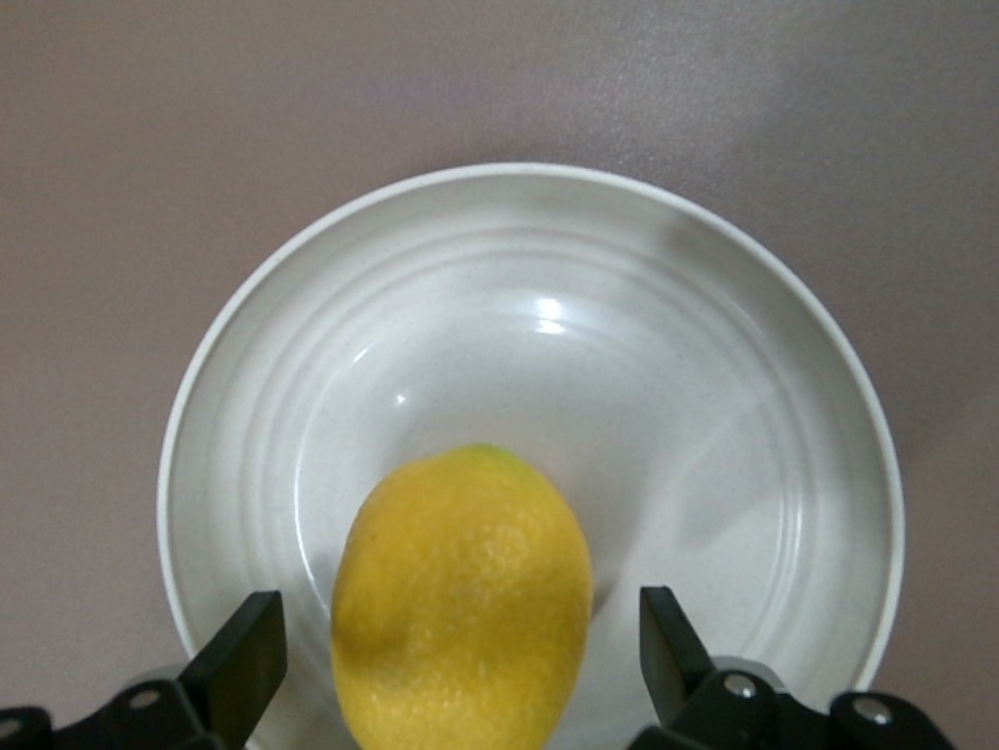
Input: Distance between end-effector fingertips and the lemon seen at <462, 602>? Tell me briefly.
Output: Measured from the fingertips, the lemon seen at <462, 602> is 1.5 in away.
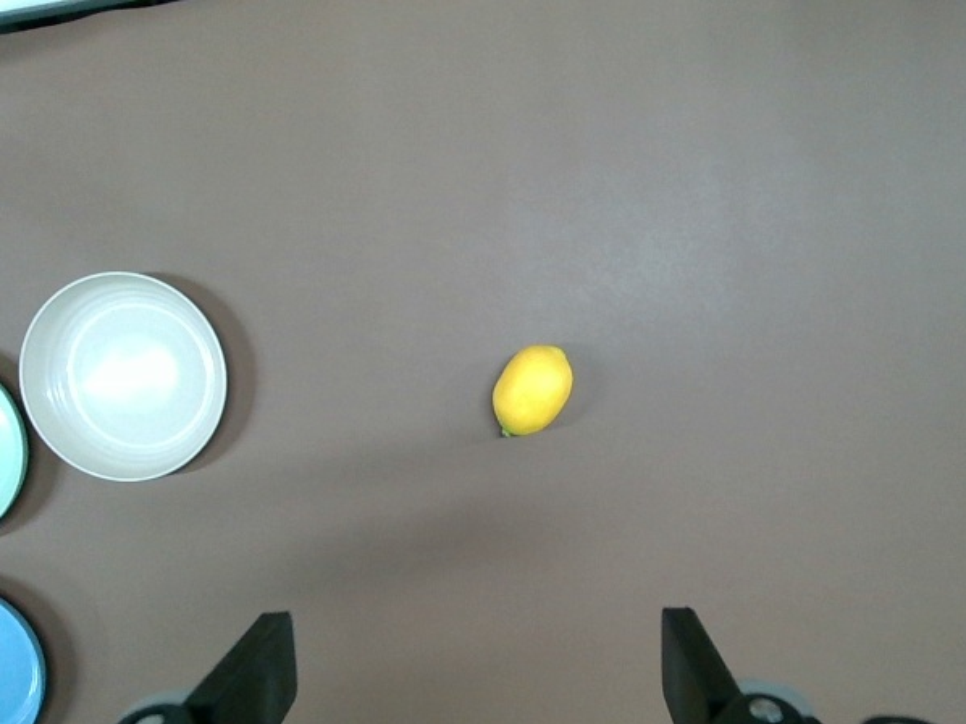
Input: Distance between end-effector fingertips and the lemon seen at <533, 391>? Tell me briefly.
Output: Measured from the fingertips, the lemon seen at <533, 391> is 15.1 in away.
